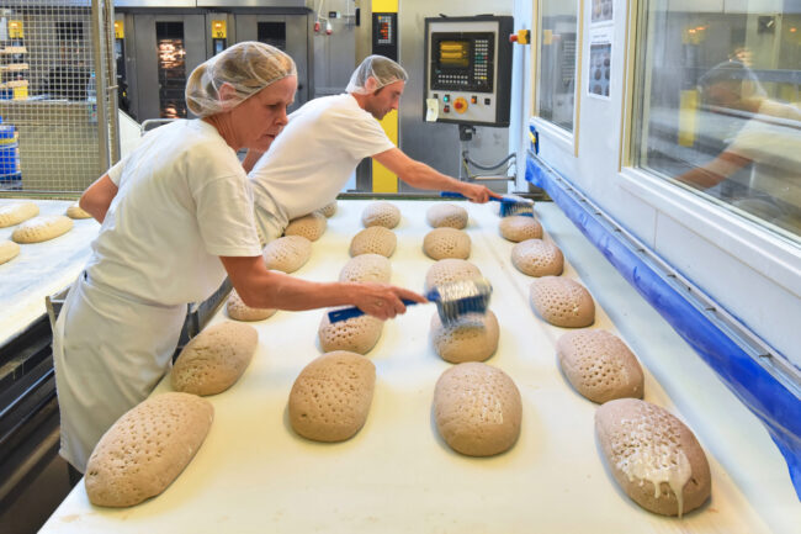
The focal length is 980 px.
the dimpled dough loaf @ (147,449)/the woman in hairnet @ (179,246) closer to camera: The dimpled dough loaf
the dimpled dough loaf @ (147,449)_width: 0.19 meters
